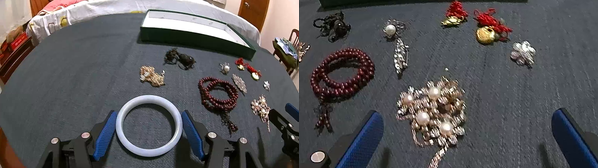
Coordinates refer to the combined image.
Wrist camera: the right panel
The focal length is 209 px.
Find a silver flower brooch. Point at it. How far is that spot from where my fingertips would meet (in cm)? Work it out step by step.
Where the fingertips would meet: pixel (469, 112), depth ~ 12.9 cm
Silver flower brooch: pixel (523, 53), depth ~ 17.6 cm
Ahead = object depth - fingertip depth = 17.6 - 12.9 = 4.7 cm
Right of the fingertips ~ 4.6 cm
Down from the fingertips ~ -3.8 cm
Distance = sqrt(ahead**2 + right**2 + down**2) = sqrt(4.7**2 + 4.6**2 + (-3.8)**2) = 7.6 cm
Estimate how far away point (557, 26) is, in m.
0.215
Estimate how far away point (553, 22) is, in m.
0.222
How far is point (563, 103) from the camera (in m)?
0.145
